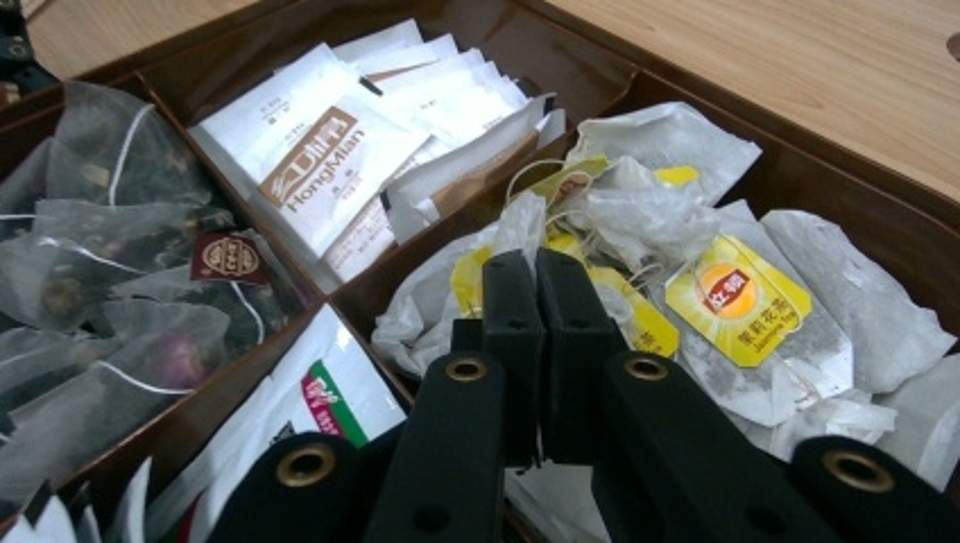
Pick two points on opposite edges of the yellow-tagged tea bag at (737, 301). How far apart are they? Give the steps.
Physical size: about 2.7 cm
Endpoints: (707, 336), (770, 264)
Size in the image = sqrt((770 - 707)^2 + (336 - 264)^2) = 96 px
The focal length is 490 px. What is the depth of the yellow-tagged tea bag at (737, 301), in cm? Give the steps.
Depth = focal length * physical size / size in the image = 490 * 2.7 / 96 = 13.8 cm
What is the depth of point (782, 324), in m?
0.130
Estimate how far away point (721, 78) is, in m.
0.252
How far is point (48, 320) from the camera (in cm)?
12.8
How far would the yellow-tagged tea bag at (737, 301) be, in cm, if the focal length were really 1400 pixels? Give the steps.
Depth = focal length * physical size / size in the image = 1400 * 2.7 / 96 = 39.4 cm
